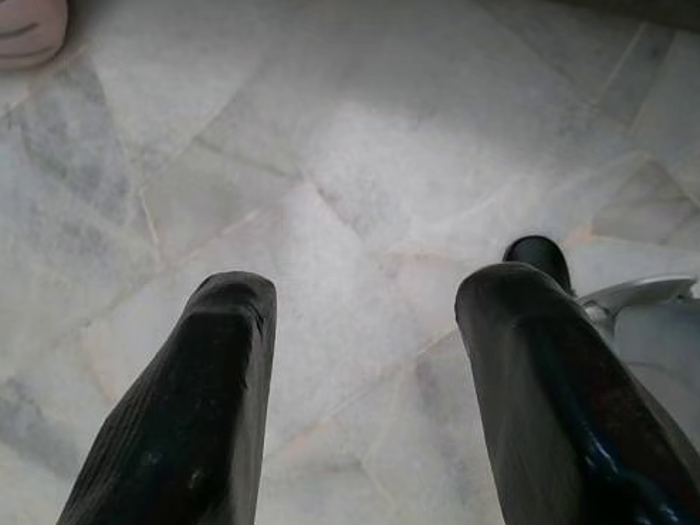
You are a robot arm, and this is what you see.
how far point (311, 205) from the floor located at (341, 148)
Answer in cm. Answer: I get 7.4 centimetres.
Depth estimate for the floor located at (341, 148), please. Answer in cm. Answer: I'd say 66.0 centimetres.
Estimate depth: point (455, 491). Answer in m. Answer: The depth is 0.641 metres.
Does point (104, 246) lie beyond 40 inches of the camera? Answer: No.
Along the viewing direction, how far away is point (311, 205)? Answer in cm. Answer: Around 66.7 centimetres.
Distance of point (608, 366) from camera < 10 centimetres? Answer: Yes.
